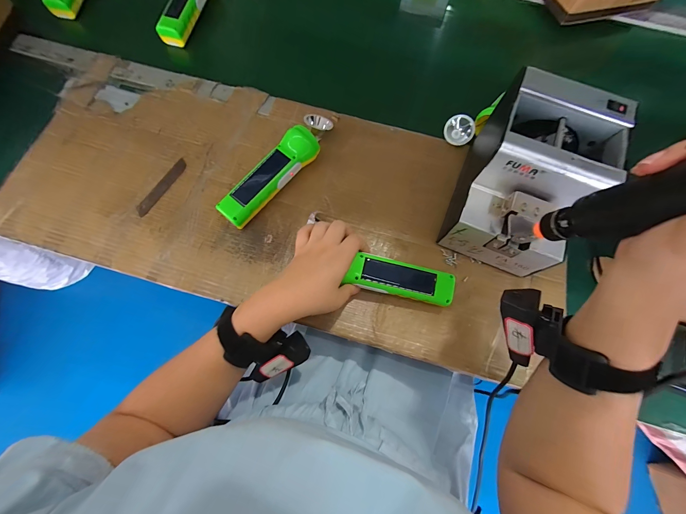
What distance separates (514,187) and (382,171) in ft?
0.608

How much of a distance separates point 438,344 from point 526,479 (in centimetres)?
14.7

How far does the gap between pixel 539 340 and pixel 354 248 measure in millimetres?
198

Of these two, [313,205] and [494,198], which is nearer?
[494,198]

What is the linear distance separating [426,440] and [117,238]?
0.492 meters

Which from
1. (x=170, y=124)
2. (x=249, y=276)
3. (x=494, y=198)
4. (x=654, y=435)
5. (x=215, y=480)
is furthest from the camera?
(x=654, y=435)

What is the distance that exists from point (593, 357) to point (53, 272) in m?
1.402

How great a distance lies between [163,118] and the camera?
17.99 inches

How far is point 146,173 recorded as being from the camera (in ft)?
1.404

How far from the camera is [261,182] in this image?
0.389 m

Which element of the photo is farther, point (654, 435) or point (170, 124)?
point (654, 435)

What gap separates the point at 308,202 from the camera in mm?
419

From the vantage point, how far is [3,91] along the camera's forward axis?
467 mm

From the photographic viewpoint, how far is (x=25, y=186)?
418 mm

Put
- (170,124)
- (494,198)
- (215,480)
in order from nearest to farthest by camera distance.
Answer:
1. (215,480)
2. (494,198)
3. (170,124)

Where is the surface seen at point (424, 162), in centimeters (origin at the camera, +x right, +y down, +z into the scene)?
(12.8, -14.8, 45.1)

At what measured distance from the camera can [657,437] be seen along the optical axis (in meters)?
0.895

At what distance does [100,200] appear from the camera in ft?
1.357

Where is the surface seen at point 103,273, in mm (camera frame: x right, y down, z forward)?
(-923, 64, 1118)

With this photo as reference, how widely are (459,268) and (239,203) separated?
1.016ft

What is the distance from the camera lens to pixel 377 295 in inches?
15.19

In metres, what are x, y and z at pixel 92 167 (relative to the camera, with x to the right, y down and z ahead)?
(-0.374, -0.134, 0.433)

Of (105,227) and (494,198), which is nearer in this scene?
(494,198)
